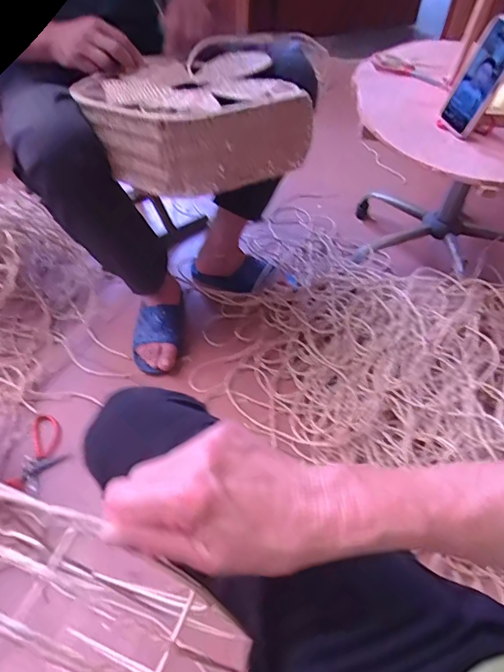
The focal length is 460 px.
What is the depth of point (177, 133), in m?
0.683
